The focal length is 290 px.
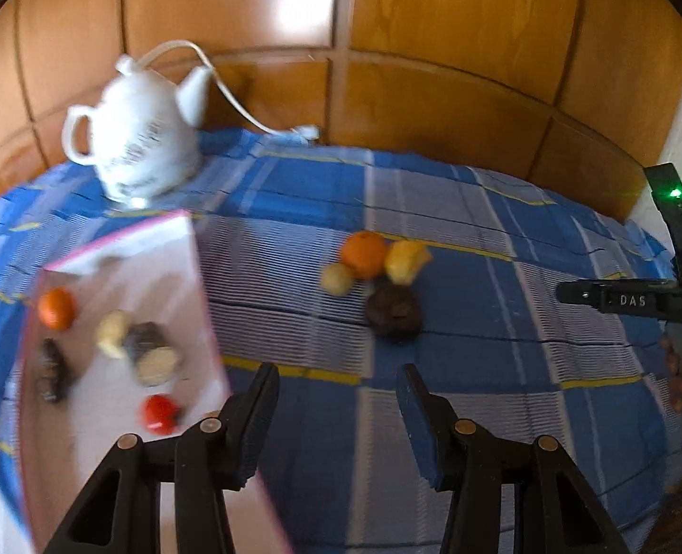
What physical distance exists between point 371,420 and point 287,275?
5.25 inches

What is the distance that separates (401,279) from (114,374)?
23.3 centimetres

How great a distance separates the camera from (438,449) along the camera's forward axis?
6.6cm

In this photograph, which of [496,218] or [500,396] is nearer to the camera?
[500,396]

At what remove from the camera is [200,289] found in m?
0.186

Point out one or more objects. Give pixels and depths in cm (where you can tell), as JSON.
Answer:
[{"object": "pink-rimmed white tray", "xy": [192, 268]}, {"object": "white electric kettle", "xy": [137, 145], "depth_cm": 24.9}, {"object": "red tomato", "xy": [161, 413], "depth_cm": 12.9}, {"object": "dark round fruit", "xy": [393, 312], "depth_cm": 20.1}, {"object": "yellow fruit", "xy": [405, 260], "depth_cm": 22.0}, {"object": "small tan fruit", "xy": [337, 278], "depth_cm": 22.1}]

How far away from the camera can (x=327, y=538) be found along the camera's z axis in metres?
0.112

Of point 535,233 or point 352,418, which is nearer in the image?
point 352,418

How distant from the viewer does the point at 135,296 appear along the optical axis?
20.8 centimetres

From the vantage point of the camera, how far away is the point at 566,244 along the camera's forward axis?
1.095ft

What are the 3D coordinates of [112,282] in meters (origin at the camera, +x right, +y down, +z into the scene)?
(-0.218, 0.002, 0.215)

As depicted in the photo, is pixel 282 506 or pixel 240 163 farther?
pixel 240 163

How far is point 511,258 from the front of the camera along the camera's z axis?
29.5 cm

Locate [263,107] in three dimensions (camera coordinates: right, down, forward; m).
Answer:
(-0.125, -0.281, 0.410)

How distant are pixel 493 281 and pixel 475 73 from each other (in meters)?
0.340

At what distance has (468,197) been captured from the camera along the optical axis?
0.369 m

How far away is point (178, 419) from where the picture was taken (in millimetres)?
147

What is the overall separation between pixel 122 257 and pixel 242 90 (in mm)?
327
